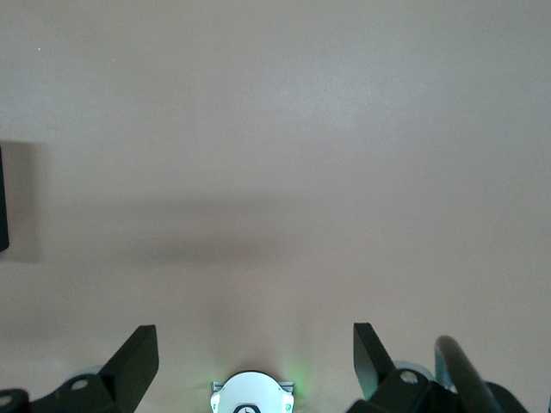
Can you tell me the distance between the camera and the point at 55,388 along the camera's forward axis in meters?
0.783

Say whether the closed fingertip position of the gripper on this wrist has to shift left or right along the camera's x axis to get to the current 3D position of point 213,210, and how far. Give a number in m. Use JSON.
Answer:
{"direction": "left", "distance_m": 0.120}

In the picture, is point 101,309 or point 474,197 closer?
point 474,197

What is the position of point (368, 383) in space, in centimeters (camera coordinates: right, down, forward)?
(3.5, 6.7, 12.7)

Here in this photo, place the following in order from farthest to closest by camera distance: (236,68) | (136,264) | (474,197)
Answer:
1. (136,264)
2. (474,197)
3. (236,68)

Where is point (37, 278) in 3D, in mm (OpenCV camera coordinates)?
(-528, 155, 725)

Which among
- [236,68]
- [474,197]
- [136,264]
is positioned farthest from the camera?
[136,264]

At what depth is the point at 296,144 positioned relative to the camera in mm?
650

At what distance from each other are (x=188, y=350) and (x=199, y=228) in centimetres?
29.1

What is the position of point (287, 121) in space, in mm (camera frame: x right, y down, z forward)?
(20, -166, 641)

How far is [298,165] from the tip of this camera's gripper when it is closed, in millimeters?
518

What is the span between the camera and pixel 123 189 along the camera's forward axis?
0.678 m

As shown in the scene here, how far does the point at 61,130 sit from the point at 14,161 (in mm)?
123

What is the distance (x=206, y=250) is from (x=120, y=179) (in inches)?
8.89

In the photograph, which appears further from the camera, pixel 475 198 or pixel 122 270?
pixel 122 270

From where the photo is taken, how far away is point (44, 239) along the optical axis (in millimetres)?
705

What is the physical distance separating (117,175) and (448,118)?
66.0cm

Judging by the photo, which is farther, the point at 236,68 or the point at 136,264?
the point at 136,264

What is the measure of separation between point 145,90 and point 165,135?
91mm

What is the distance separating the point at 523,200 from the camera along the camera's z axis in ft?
2.174

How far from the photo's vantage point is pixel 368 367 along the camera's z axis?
0.124 meters

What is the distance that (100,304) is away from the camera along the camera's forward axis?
73.5cm

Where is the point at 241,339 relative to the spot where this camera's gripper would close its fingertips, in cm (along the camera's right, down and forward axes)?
(-7.0, 23.5, 58.1)

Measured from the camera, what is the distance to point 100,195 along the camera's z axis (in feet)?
2.237

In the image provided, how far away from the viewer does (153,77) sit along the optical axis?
630mm

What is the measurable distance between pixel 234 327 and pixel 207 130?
0.428 meters

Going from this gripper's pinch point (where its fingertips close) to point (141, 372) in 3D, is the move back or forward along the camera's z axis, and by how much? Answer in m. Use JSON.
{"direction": "back", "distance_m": 0.032}
